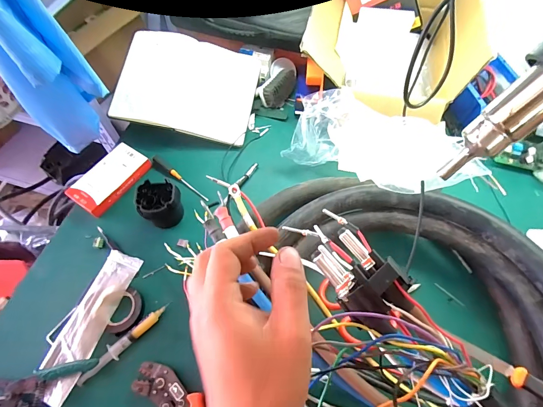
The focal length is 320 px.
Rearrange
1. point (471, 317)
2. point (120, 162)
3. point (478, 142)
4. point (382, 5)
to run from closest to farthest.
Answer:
1. point (478, 142)
2. point (471, 317)
3. point (120, 162)
4. point (382, 5)

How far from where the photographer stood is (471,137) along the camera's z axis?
173 mm

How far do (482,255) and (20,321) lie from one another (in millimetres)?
760

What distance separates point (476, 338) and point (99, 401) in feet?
1.870

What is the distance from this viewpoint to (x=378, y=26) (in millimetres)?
721

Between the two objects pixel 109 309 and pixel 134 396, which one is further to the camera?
pixel 109 309

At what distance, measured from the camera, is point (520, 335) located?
0.470 meters

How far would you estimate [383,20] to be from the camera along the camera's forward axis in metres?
0.716

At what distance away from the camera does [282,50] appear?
2.463 ft

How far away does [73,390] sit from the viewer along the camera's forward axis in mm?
455

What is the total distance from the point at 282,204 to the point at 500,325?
0.389m

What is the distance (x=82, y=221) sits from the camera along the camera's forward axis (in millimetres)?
601

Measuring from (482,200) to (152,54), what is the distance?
75.2 cm

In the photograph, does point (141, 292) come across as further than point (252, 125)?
No

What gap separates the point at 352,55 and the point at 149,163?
51.4 centimetres

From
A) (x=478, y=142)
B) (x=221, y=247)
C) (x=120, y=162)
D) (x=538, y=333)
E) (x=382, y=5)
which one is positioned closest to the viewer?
(x=478, y=142)

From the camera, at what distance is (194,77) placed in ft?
2.356

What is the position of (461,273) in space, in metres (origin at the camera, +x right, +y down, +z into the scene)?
(0.322, 0.119, 0.540)

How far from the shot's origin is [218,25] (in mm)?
688

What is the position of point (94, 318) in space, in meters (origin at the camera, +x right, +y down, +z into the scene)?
(-0.282, 0.183, 0.504)

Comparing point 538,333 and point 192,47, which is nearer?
point 538,333

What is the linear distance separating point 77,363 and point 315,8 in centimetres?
74.8

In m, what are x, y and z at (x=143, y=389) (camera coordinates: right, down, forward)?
(-0.186, 0.270, 0.461)
